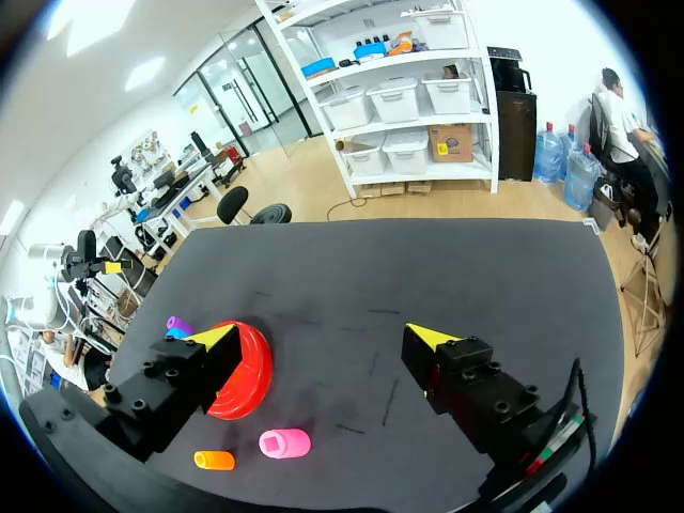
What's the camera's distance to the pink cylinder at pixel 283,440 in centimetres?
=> approx. 16.6 centimetres
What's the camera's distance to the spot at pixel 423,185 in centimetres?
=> approx. 143.5 centimetres
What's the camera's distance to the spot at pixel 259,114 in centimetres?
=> approx. 341.6 centimetres
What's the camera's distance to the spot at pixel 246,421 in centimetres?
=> approx. 23.6 centimetres
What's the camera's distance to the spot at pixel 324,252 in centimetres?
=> approx. 40.8 centimetres
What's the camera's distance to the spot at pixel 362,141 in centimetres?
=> approx. 148.2 centimetres
